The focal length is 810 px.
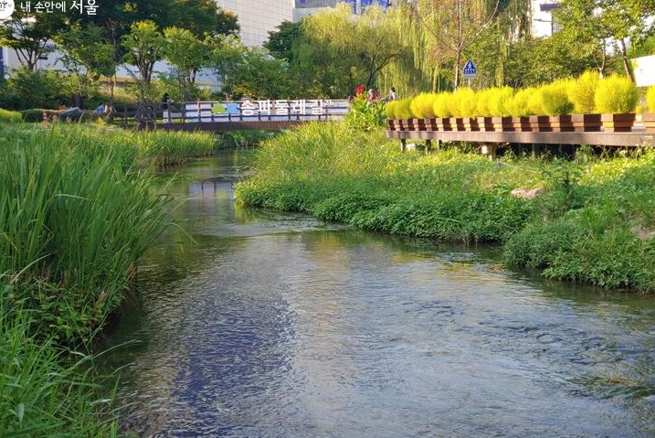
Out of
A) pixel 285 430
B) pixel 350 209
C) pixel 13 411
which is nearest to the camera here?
pixel 13 411

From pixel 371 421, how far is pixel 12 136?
464 cm

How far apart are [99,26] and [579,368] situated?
43.4 m

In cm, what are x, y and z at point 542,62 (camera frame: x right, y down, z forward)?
(1000, -728, 3760)

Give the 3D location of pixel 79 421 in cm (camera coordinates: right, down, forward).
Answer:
(-117, 96, 381)

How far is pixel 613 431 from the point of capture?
4381 mm

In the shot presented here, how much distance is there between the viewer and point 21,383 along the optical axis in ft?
11.1

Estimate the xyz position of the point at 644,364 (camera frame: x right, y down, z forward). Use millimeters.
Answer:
(2131, 977, 5431)

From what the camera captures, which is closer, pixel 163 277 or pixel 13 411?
pixel 13 411

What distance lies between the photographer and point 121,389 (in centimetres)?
518

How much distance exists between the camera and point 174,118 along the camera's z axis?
1562 inches

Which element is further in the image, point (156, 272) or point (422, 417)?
point (156, 272)

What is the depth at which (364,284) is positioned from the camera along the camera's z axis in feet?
26.8

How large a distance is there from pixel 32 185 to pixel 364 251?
527 cm

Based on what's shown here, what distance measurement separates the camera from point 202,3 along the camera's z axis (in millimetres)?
57096

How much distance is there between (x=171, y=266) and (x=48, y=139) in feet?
10.1

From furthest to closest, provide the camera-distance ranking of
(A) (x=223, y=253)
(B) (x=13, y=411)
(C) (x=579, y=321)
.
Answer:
1. (A) (x=223, y=253)
2. (C) (x=579, y=321)
3. (B) (x=13, y=411)

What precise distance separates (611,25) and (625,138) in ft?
53.8

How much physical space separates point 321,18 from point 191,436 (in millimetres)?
45233

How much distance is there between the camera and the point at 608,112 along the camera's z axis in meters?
12.4

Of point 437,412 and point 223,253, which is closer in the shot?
point 437,412

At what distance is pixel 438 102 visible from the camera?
1838 centimetres

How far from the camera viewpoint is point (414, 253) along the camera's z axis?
977 centimetres
